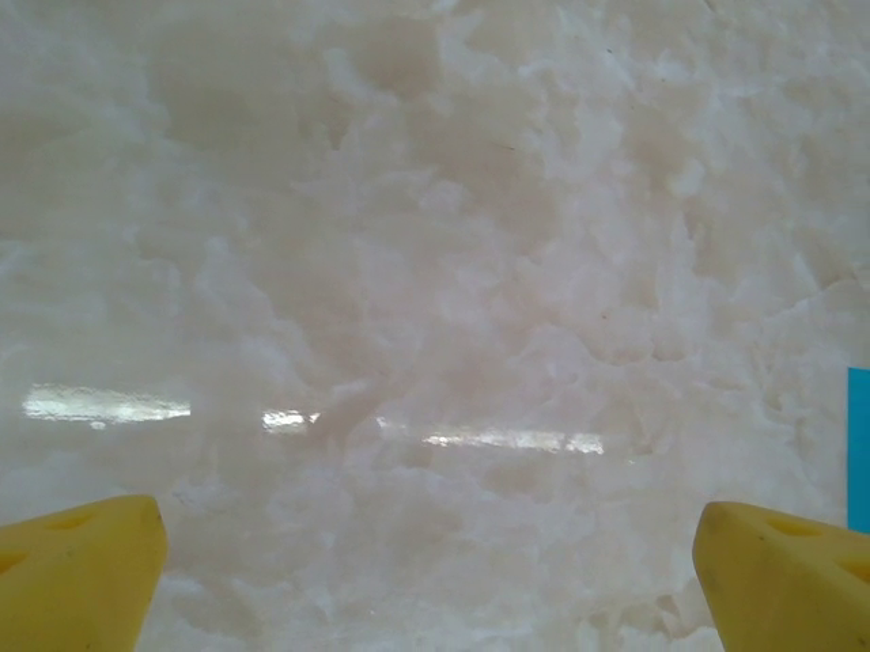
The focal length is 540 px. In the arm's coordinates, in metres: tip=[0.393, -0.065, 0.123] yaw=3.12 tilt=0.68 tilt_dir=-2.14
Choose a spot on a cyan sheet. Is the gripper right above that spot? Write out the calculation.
Cyan sheet: at (859, 448)
Where the gripper would land: (312, 455)
Gap right in the image ≈ 0.299 m
Gap up in the image ≈ -0.008 m
Image right, in the arm's axes = (cos(yaw), sin(yaw)) = (cos(3.12), sin(3.12)) = (-1.000, 0.022)
Image up, in the arm's axes = (-sin(yaw), cos(yaw)) = (-0.022, -1.000)
Move = gap right * image right + gap up * image up = 0.299 * (-1.000, 0.022) + (-0.008) * (-0.022, -1.000) = (-0.299, 0.015) m
New position = tip + move = (0.393, -0.065) + (-0.299, 0.015) = (0.094, -0.050) m
Distance to move = sqrt((-0.299)^2 + 0.015^2) = 0.299 m
Lined up (within 0.02 m)? 0.299 >= 0.02, so no
